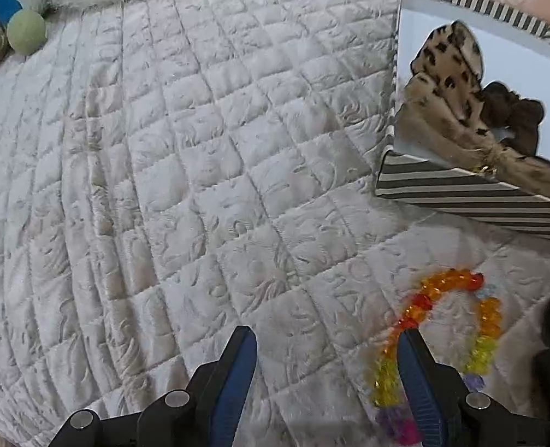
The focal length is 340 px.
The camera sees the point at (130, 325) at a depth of 5.6 in.
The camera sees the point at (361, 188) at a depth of 6.5 in.
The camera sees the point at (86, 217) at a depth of 6.8 in.
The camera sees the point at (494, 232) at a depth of 5.8 in.
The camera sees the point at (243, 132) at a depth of 7.6 in.
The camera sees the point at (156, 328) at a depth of 5.5 in.
